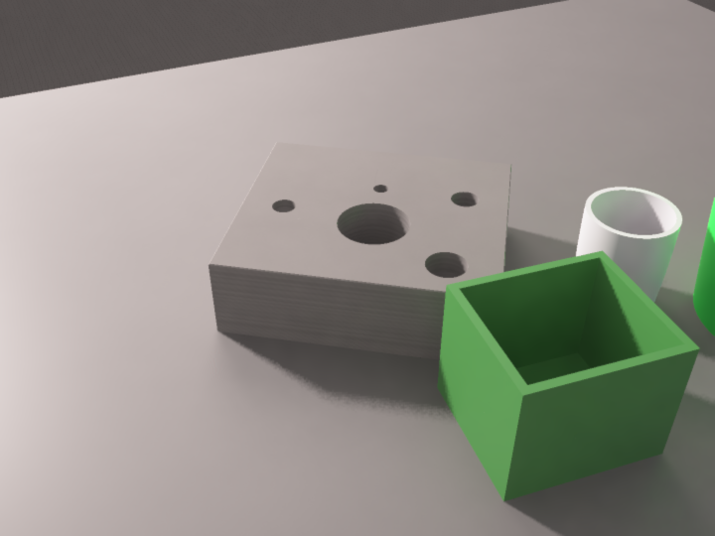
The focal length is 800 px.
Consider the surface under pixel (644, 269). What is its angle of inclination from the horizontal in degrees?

89°

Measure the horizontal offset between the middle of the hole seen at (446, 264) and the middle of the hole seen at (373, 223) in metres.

0.049m

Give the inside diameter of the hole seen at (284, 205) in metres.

0.013m

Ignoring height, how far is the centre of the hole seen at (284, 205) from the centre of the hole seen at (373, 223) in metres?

0.050m

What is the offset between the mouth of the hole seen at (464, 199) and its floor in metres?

0.009m

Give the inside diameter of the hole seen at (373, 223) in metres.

0.038m

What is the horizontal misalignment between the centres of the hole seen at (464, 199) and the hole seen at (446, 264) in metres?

0.060m

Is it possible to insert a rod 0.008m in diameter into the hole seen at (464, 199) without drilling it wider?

yes

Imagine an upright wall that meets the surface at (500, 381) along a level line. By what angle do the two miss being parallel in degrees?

0°

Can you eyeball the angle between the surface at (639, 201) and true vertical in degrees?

0°

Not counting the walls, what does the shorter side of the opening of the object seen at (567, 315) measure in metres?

0.060m

